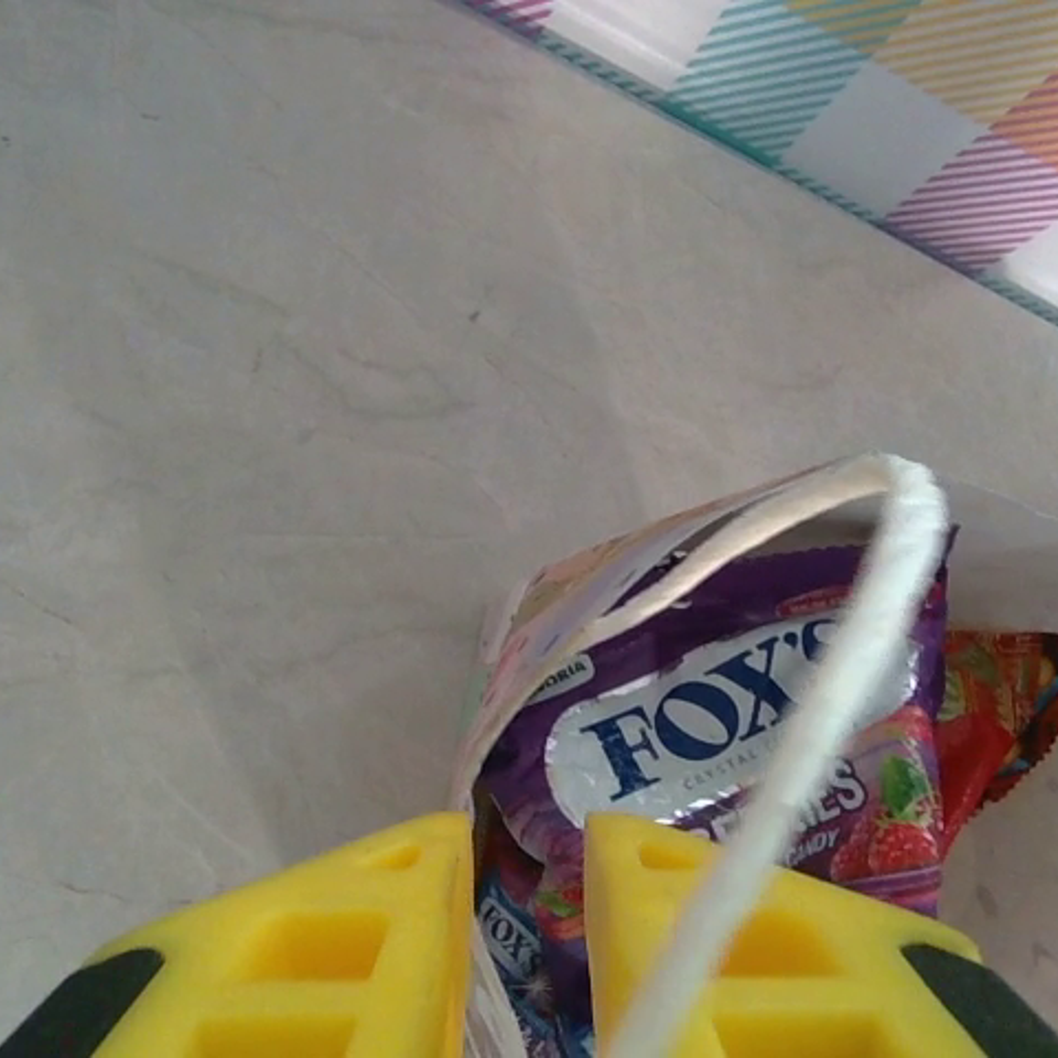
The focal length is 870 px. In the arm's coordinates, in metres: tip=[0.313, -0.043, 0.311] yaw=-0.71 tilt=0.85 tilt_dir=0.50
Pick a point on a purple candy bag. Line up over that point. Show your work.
Purple candy bag: pixel (754, 735)
Spot straight below the gripper: (259, 839)
Gap right in the picture ≈ 0.093 m
Gap up in the picture ≈ 0.024 m
Picture right, in the arm's axes = (cos(yaw), sin(yaw)) = (cos(-0.71), sin(-0.71)) = (0.758, -0.652)
Picture up, in the arm's axes = (-sin(yaw), cos(yaw)) = (0.652, 0.758)
Move = gap right × picture right + gap up × picture up = 0.093 × (0.758, -0.652) + 0.024 × (0.652, 0.758) = (0.086, -0.042) m
Target = tip + move = (0.313, -0.043) + (0.086, -0.042) = (0.399, -0.085) m
Distance to move = √(0.086² + (-0.042)²) = 0.096 m
Already lined up (within 0.02 m)? 0.096 ≥ 0.02, so no
